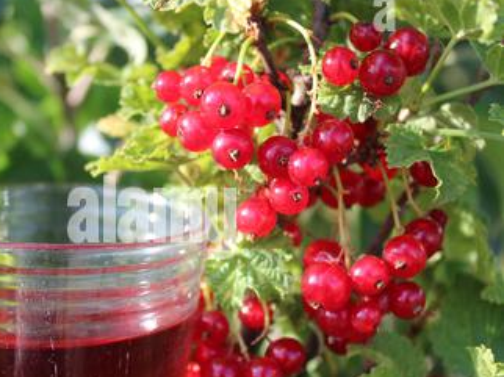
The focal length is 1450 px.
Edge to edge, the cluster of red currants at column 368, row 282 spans twenty-three millimetres.
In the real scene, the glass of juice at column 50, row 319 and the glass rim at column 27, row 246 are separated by seventeen millimetres, point to point.
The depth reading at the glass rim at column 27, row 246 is two hundred ninety-four millimetres.
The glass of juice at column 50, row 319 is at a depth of two hundred ninety-nine millimetres.
